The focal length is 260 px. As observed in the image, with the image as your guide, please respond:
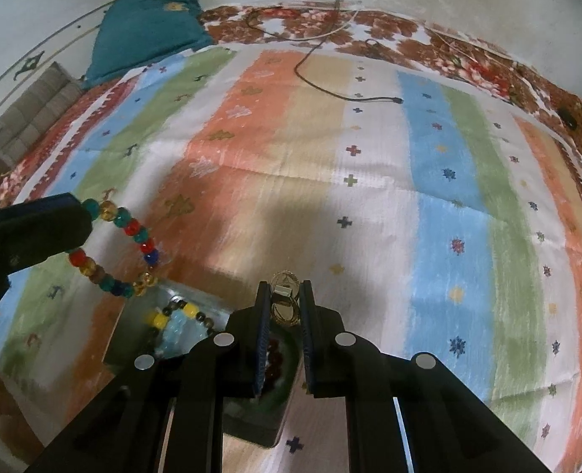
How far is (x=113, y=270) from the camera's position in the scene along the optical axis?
24.0 cm

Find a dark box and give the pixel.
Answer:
(264,417)

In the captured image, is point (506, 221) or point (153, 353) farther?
point (506, 221)

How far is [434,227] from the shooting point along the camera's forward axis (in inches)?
10.52

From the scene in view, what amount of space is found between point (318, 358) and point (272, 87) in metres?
0.466

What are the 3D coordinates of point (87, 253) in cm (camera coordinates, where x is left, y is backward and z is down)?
(25.8, -25.3, 2.3)

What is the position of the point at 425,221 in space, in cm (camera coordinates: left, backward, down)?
(-15.5, -27.1, -1.6)

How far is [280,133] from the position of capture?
0.352 m

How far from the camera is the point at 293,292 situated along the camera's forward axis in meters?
0.120

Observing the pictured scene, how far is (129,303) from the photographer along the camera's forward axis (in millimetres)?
171

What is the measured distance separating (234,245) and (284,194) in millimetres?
85

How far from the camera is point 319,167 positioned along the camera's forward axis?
31.6 centimetres

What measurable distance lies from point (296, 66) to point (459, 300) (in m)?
0.509

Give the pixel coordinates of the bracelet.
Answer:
(129, 244)

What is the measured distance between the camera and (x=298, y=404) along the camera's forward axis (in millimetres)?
187

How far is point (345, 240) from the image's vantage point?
0.881 ft

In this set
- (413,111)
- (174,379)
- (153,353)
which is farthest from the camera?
(413,111)

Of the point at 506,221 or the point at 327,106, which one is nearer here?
the point at 506,221

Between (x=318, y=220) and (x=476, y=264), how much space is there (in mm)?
198
